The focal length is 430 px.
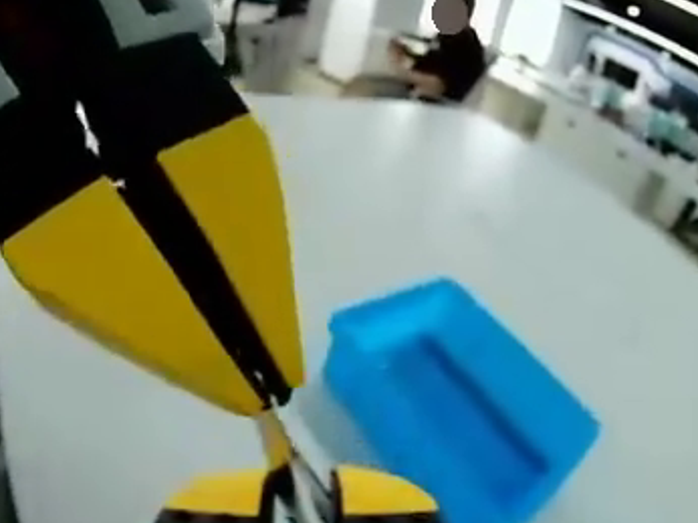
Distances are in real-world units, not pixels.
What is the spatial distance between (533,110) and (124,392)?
13.549 feet

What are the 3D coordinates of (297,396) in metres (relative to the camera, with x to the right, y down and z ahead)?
(-0.033, 0.090, 0.273)

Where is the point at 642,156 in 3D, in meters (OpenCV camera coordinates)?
(1.775, -0.605, 2.072)

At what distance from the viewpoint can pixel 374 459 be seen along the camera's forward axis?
0.817ft

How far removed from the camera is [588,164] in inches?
89.77

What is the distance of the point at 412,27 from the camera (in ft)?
12.466

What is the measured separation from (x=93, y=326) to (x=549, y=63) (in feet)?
22.226

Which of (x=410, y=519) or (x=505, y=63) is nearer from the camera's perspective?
(x=410, y=519)

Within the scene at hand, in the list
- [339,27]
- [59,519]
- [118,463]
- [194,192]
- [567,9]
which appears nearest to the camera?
[194,192]

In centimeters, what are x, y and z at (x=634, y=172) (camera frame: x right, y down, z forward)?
(167.6, -49.7, 205.5)

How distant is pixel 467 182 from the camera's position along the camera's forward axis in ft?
2.220

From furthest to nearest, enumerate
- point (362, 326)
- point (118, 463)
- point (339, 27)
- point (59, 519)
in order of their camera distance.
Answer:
1. point (339, 27)
2. point (362, 326)
3. point (118, 463)
4. point (59, 519)

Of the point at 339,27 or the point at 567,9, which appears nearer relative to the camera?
the point at 339,27

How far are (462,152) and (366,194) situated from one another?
0.358 m

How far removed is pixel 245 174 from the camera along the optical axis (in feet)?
0.243

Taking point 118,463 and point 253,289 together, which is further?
point 118,463

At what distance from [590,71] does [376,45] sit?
2.812m

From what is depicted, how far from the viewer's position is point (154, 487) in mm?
193

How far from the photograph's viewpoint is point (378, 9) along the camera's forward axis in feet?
11.438

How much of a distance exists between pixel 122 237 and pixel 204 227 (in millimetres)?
14

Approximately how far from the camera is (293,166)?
21.84 inches

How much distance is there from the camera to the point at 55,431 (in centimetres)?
19.5

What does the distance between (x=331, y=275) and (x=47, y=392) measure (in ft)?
0.842
